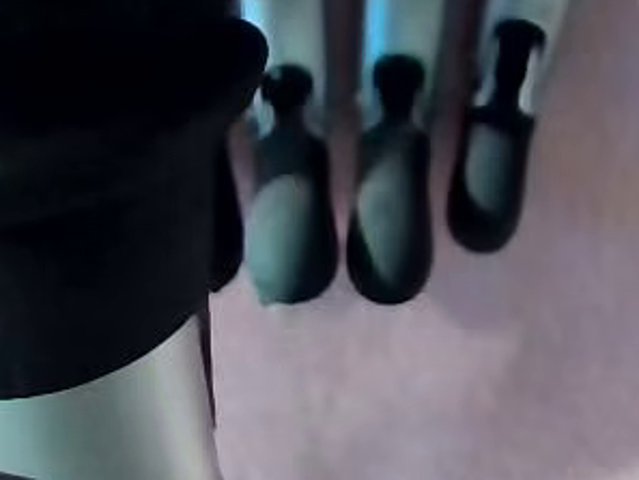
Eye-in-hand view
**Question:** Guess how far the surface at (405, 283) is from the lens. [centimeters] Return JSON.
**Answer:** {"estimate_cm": 12.9}

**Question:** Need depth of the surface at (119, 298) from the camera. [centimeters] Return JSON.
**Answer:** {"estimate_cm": 7.2}

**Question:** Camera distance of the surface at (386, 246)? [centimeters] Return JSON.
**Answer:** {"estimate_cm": 12.7}

